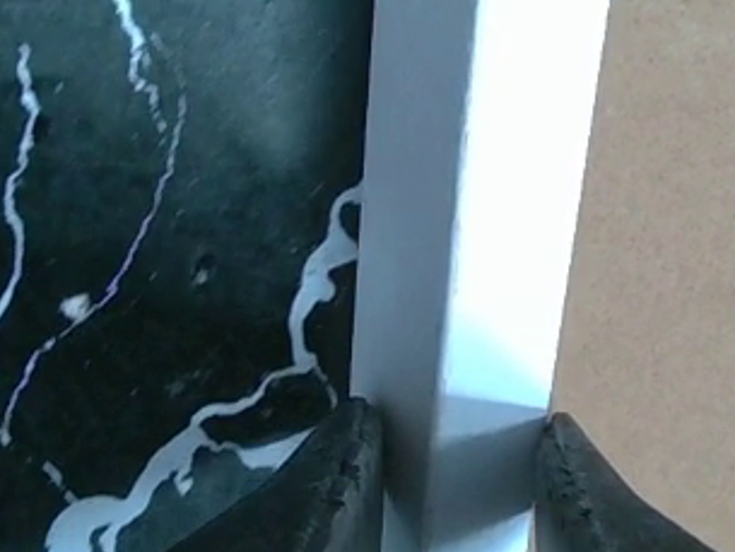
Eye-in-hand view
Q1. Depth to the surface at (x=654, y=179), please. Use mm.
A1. Roughly 161 millimetres from the viewpoint.

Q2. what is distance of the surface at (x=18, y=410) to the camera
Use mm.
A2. About 135 millimetres.

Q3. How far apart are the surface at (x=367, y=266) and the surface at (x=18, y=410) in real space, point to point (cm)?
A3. Close to 4.8 centimetres.

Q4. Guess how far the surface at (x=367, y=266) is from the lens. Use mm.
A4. Estimated at 143 millimetres.

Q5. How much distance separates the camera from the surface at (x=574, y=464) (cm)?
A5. The camera is 11.4 centimetres from the surface at (x=574, y=464).

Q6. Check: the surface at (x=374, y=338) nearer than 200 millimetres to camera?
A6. Yep.

